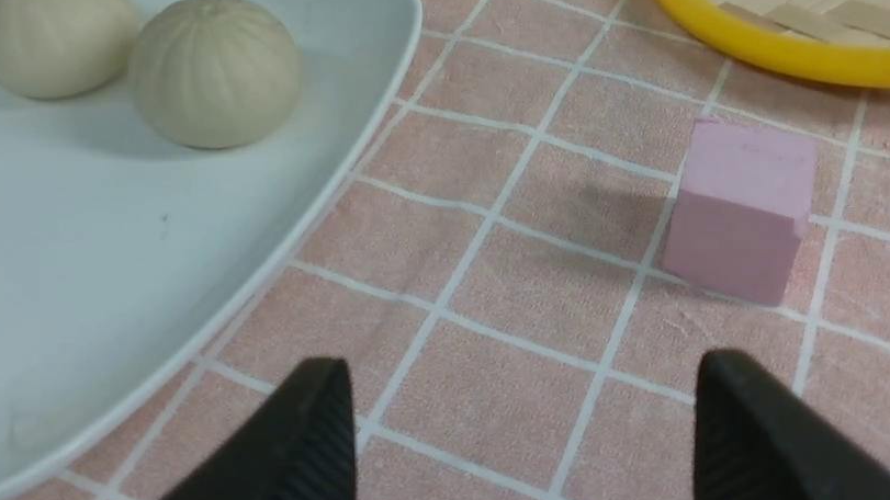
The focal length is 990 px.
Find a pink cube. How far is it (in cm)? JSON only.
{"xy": [741, 214], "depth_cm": 26.7}
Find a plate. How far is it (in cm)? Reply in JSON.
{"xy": [14, 252], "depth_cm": 28.7}
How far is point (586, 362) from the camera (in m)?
0.267
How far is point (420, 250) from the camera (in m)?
0.295
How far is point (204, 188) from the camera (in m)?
0.307
